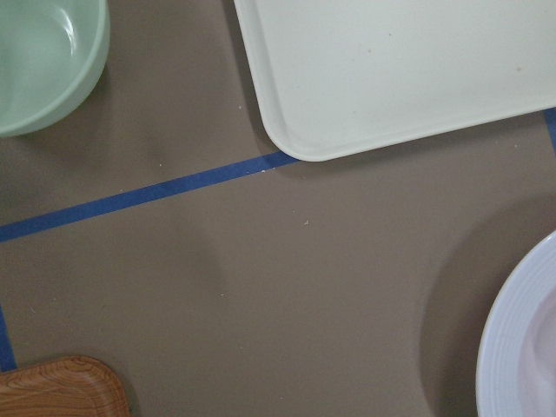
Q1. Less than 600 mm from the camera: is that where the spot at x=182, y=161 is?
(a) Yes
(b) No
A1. a

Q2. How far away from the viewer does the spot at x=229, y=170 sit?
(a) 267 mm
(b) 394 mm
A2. a

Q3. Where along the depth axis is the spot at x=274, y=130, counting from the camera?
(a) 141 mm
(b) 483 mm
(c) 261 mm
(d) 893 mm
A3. c

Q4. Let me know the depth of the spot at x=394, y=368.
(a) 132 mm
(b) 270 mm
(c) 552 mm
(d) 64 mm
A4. b

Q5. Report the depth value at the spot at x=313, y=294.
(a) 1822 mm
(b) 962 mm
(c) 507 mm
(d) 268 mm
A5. d

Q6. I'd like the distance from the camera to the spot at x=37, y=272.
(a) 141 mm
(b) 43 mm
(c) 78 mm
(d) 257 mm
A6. d

